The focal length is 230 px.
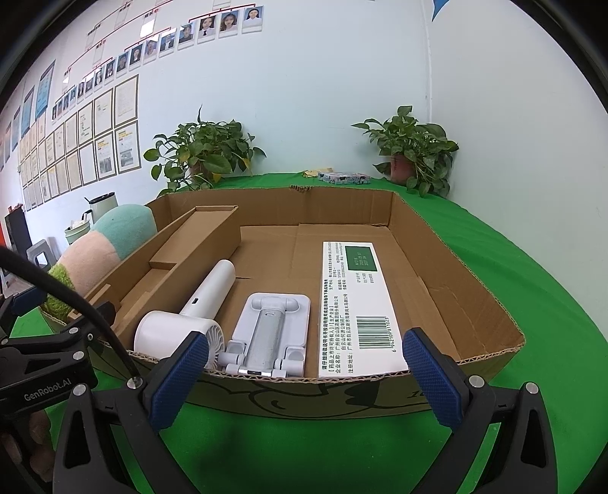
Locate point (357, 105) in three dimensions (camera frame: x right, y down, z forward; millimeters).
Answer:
(252, -755, 911)

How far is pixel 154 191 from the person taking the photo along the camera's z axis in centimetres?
117.6

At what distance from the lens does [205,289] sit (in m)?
0.212

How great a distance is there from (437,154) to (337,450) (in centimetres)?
99.1

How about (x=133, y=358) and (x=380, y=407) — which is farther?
(x=380, y=407)

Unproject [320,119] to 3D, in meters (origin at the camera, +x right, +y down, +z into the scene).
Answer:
(0.072, -0.688, 0.964)

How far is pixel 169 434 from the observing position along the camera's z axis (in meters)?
0.119

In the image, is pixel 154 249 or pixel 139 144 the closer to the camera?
pixel 154 249

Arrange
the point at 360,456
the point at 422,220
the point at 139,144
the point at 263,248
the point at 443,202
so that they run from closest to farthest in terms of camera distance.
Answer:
the point at 360,456, the point at 422,220, the point at 263,248, the point at 443,202, the point at 139,144

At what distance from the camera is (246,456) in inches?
4.56

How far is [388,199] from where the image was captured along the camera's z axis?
39.6cm

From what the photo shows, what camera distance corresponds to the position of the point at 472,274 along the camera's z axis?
0.575ft

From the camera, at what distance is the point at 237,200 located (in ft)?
1.341

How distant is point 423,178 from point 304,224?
0.636 meters

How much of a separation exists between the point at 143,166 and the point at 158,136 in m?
0.454

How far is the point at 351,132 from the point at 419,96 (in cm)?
42.2

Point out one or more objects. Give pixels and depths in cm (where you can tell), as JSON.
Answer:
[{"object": "white folding stand", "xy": [270, 327], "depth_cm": 18.4}, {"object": "white handheld fan", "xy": [190, 312]}, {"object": "plush toy", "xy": [110, 239], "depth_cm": 19.2}, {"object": "cardboard insert", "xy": [182, 258]}, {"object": "white medicine box", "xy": [353, 304]}, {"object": "shallow cardboard box", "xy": [456, 312], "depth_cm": 19.6}]

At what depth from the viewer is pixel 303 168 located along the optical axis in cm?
109.7
